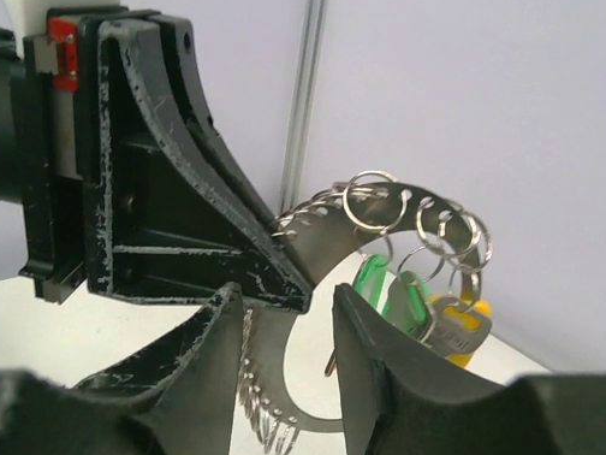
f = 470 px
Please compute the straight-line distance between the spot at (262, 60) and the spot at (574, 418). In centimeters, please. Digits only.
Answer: 89.5
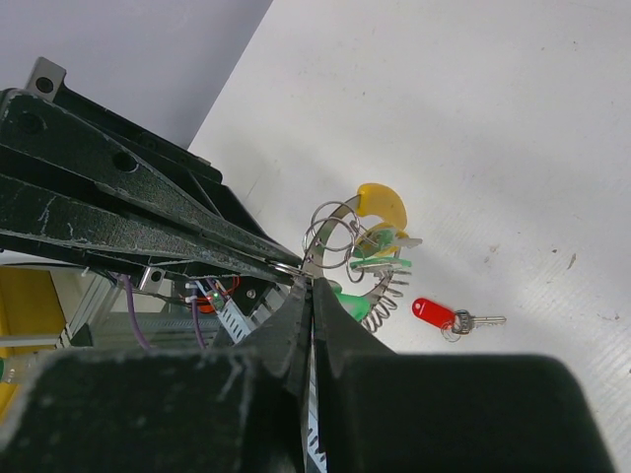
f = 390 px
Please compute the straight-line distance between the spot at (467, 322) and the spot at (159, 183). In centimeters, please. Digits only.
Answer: 33.5
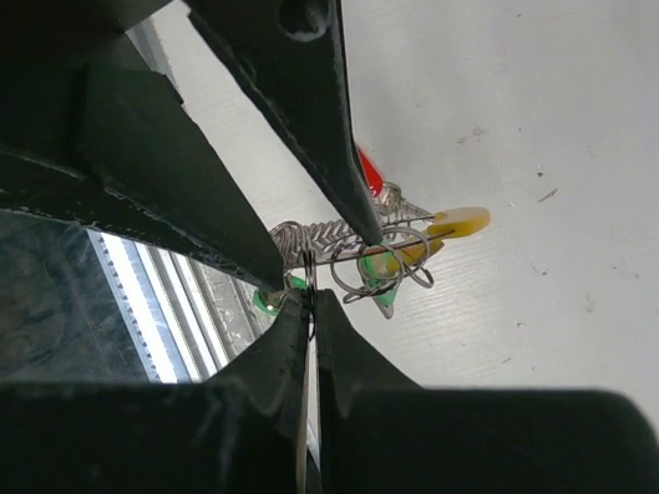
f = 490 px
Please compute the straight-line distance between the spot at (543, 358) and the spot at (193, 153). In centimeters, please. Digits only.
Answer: 33.8
